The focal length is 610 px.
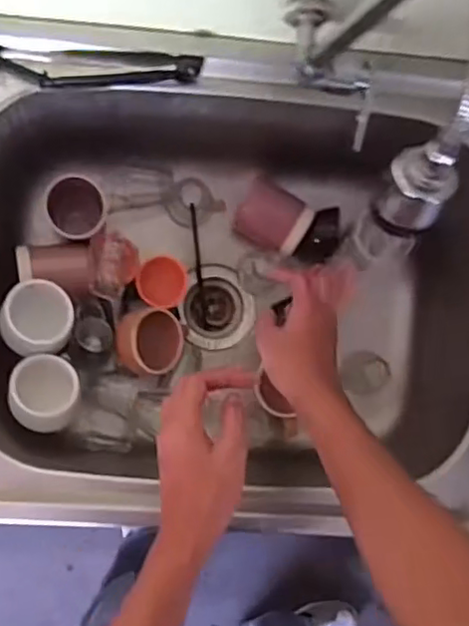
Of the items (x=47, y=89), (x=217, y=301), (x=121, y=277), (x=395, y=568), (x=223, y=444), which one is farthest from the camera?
(x=217, y=301)

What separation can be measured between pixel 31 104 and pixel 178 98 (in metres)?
0.152

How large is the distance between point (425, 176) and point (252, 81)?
10.43 inches

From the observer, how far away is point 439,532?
41.1cm

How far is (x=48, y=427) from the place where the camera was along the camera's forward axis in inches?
26.27

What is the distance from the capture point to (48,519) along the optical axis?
2.010ft

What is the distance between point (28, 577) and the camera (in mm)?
1312

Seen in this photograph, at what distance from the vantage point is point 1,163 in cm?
66.9

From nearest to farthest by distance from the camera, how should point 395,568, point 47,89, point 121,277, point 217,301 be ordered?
point 395,568 < point 47,89 < point 121,277 < point 217,301

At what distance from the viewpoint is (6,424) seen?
0.647 metres

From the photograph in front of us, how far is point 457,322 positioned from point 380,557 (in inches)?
15.29

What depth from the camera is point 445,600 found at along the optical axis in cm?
37.9

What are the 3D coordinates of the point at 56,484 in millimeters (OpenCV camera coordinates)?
(-188, 181, 614)

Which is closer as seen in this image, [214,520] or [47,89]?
[214,520]

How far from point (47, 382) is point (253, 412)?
0.268 meters

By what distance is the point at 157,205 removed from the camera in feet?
2.641

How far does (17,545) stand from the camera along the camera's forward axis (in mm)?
1312

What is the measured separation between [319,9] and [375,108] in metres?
0.096

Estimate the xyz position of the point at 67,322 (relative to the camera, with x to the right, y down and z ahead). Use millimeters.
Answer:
(-187, 13, 676)

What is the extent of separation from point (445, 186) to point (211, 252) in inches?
16.74

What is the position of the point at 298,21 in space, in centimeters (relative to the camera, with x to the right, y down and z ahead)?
(5.2, -24.4, 58.2)

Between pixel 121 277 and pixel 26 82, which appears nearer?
pixel 26 82

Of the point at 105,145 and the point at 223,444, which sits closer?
the point at 223,444
